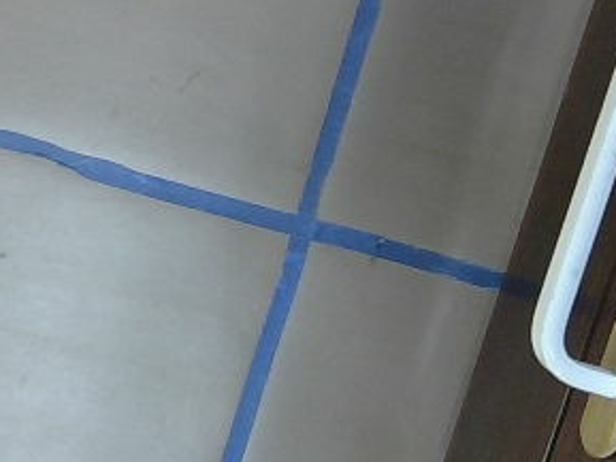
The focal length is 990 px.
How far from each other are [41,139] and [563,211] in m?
0.238

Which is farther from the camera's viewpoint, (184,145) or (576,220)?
(184,145)

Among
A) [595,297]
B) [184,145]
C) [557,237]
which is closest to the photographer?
[595,297]

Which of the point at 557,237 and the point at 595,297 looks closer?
the point at 595,297

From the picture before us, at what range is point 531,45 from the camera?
0.477 meters

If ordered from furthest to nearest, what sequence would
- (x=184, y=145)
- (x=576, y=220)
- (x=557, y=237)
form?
(x=184, y=145)
(x=557, y=237)
(x=576, y=220)

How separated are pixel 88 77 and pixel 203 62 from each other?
2.12 inches

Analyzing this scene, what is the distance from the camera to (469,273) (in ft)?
1.591

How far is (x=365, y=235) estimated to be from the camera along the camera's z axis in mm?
478

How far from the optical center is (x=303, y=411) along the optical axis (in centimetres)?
48.3

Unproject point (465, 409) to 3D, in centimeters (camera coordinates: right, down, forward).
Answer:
(7.7, 8.8, 48.4)

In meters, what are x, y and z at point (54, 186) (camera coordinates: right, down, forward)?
(-0.119, -0.021, 0.461)

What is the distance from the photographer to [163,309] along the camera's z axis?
0.472 metres

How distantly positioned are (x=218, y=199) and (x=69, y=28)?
0.104 metres

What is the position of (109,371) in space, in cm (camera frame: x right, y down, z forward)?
(-9.6, 6.8, 47.2)

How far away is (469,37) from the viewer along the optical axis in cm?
47.4

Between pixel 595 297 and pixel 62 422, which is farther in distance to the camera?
pixel 62 422

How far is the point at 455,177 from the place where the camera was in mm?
480

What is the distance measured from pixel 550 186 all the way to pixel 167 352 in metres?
0.196

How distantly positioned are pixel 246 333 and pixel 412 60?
152 mm

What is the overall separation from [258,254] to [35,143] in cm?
11.7

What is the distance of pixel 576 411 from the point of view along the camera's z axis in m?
0.358

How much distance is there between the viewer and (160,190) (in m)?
0.466
